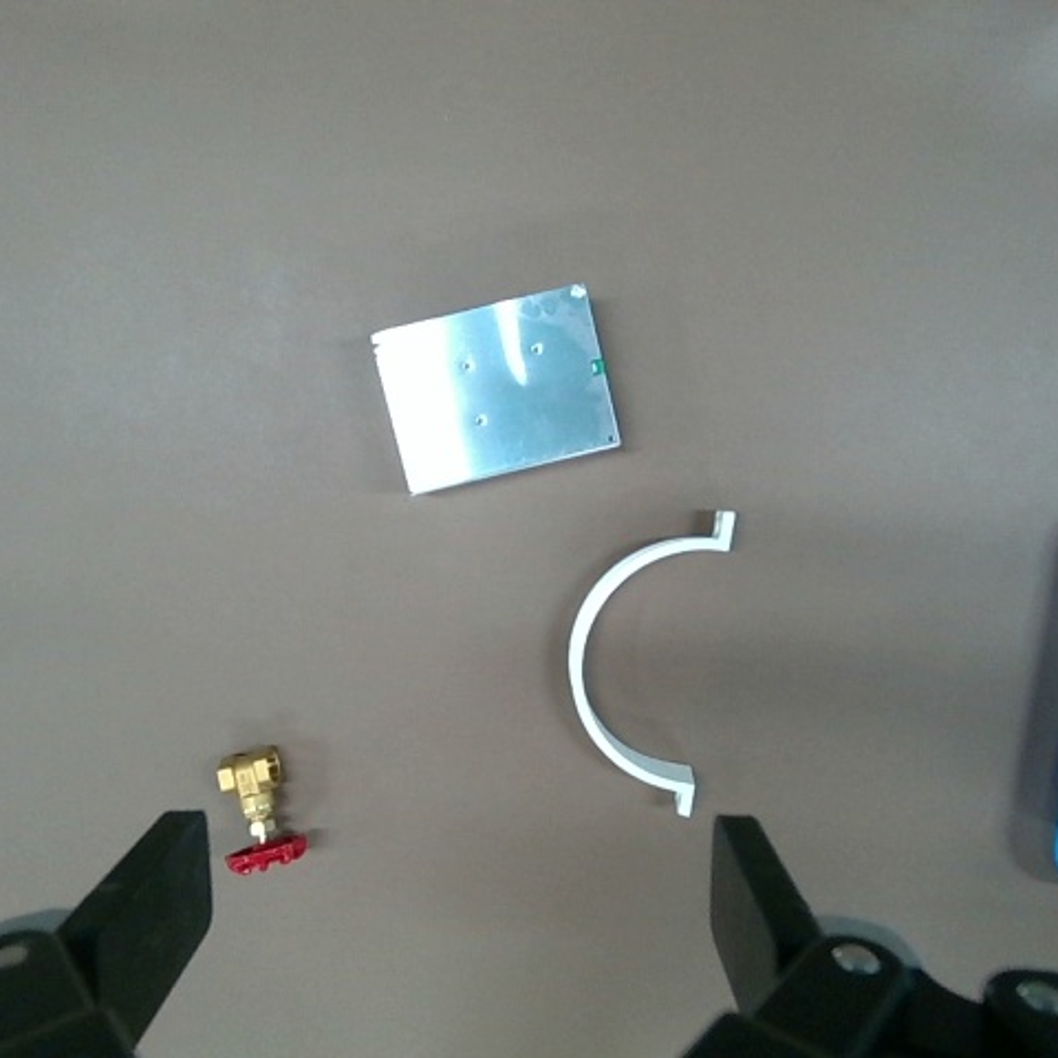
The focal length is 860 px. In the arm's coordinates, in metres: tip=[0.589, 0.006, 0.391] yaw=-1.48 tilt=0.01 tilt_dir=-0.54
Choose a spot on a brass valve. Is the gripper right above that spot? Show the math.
Brass valve: pixel (256, 787)
Spot straight below the gripper: (494, 587)
Gap right in the picture ≈ -0.157 m
Gap up in the picture ≈ -0.124 m
Picture right, in the arm's axes = (cos(yaw), sin(yaw)) = (cos(-1.48), sin(-1.48)) = (0.091, -0.996)
Picture up, in the arm's axes = (-sin(yaw), cos(yaw)) = (0.996, 0.091)
Move = gap right × picture right + gap up × picture up = -0.157 × (0.091, -0.996) + (-0.124) × (0.996, 0.091) = (-0.138, 0.145) m
New position = tip + move = (0.589, 0.006) + (-0.138, 0.145) = (0.451, 0.151) m
Length of the move = √((-0.138)² + 0.145²) = 0.200 m
Lined up (within 0.02 m)? 0.200 ≥ 0.02, so no
